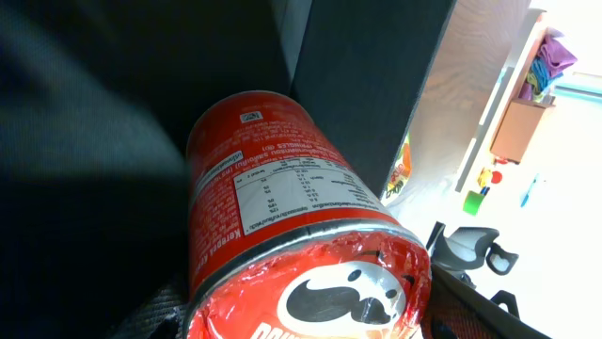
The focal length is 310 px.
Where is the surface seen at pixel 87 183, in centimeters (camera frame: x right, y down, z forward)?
(-8.5, 0.5, 11.9)

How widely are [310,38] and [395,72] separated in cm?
5.6

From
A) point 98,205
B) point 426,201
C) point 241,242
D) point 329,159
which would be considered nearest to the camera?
point 241,242

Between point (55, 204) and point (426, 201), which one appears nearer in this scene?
point (55, 204)

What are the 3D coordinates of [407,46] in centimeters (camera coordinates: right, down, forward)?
(4.8, -5.6, 13.9)

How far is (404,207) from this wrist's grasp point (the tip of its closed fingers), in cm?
46.8

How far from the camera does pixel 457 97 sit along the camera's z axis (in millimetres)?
509

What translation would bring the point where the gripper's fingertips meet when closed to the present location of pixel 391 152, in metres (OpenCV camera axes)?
(0.044, -0.042, 0.055)

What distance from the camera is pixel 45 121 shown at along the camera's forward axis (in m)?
0.101

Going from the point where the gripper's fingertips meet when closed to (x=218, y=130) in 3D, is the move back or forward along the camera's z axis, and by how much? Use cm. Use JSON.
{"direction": "forward", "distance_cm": 2.0}

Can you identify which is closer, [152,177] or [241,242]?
[241,242]

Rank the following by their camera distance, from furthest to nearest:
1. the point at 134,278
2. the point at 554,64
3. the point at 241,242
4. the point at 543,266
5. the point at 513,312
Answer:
1. the point at 543,266
2. the point at 554,64
3. the point at 513,312
4. the point at 134,278
5. the point at 241,242

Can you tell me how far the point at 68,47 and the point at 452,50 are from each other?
1.376 feet

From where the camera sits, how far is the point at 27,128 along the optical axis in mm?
98

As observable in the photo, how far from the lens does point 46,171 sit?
0.107 m

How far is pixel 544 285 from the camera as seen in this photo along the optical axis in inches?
97.05

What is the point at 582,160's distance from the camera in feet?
7.312

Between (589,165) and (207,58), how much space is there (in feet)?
9.776

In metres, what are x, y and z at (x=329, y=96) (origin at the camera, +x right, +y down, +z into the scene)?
(0.014, -0.040, 0.167)

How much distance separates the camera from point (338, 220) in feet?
0.236

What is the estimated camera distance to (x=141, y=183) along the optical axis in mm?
136

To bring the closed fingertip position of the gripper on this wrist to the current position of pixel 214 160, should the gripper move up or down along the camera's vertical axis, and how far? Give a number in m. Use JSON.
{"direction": "up", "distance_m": 0.037}

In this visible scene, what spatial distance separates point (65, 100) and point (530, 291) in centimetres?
328.5

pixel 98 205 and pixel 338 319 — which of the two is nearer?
pixel 338 319

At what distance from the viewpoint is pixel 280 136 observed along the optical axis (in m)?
0.105

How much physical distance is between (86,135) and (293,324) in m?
0.099

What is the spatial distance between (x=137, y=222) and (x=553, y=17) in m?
1.499
